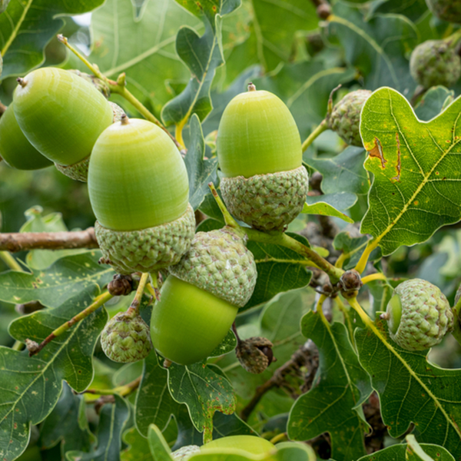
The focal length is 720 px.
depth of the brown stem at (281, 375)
It's 17.3cm away.

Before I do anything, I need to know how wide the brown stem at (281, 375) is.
Probably around 0.3cm.

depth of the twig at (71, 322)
Approximately 13.5cm.

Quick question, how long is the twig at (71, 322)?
Approximately 1.9cm.

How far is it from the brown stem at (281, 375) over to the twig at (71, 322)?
Approximately 5.9cm.

